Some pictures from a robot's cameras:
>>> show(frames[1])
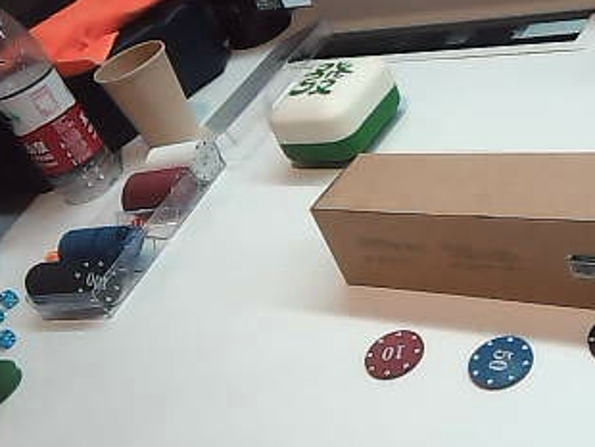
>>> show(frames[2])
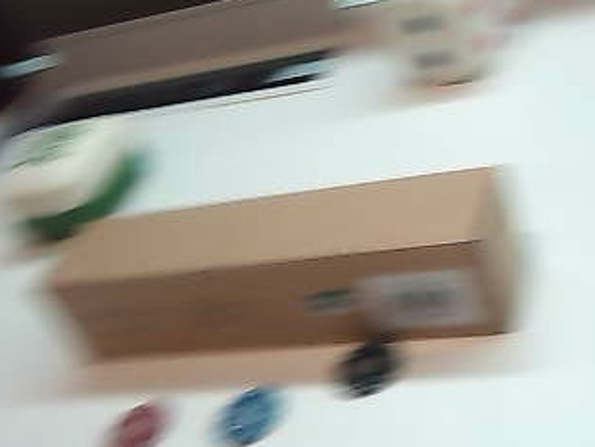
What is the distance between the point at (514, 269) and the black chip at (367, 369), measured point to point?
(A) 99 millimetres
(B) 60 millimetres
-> A
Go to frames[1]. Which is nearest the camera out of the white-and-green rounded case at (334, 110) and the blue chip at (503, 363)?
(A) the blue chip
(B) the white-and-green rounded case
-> A
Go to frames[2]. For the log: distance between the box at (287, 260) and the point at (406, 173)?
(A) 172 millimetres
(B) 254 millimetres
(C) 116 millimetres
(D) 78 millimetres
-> A
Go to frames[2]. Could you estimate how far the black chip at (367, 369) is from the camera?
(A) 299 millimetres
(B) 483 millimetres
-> B
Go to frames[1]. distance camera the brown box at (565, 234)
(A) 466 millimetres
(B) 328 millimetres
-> A
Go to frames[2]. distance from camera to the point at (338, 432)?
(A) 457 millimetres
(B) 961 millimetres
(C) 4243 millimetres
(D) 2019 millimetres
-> A
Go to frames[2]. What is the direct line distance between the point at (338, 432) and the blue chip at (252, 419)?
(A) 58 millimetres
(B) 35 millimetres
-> A
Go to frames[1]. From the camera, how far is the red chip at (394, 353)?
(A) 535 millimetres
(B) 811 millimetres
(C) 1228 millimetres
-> A
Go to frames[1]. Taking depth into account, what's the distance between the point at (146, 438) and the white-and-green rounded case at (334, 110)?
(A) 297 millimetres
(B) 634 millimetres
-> A
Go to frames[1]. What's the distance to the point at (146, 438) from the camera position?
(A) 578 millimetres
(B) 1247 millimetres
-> A
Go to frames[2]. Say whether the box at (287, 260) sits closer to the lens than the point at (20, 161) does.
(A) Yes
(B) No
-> A
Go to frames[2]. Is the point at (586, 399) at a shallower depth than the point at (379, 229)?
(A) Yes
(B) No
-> A
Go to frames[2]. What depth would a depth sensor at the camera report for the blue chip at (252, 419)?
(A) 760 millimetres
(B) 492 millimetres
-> B
